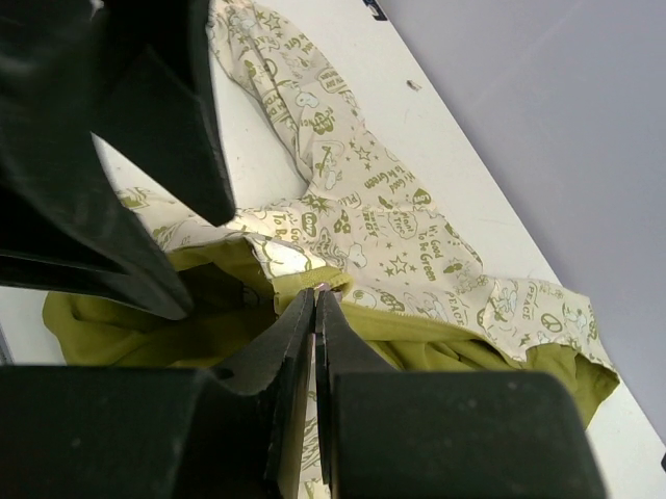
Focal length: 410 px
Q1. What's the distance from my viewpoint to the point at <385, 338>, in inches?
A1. Roughly 16.4 in from the viewpoint.

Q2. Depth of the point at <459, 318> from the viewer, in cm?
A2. Somewhere near 50.5 cm.

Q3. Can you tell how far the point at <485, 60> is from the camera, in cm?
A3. The depth is 66.5 cm.

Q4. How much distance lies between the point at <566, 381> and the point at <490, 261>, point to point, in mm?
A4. Roughly 192 mm.

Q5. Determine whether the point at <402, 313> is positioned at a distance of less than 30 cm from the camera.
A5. no

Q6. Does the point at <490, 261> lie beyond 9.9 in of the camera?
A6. yes

